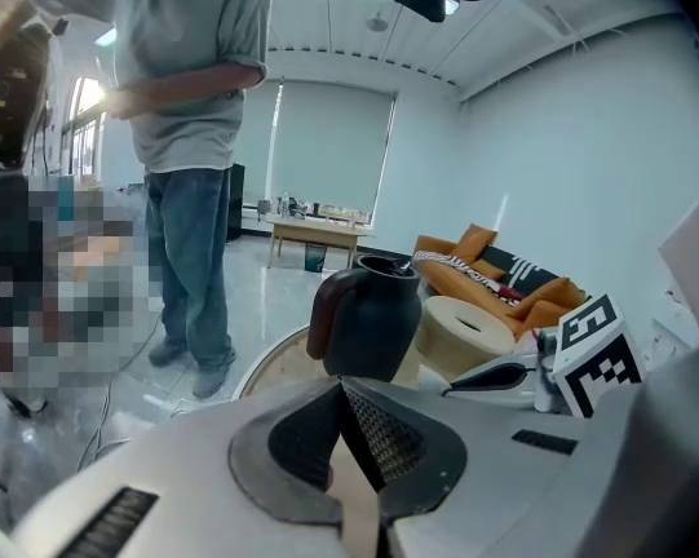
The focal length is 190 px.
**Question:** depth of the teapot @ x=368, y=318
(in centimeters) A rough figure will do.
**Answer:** 24 centimeters

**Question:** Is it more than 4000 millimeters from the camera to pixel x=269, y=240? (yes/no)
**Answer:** no

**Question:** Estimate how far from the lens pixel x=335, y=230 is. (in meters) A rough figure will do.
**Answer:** 1.84 meters

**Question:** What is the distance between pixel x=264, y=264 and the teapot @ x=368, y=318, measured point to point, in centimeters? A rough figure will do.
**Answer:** 199 centimeters

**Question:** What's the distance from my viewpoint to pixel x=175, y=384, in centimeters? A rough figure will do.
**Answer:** 58 centimeters

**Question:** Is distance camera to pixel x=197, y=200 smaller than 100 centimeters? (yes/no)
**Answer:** yes

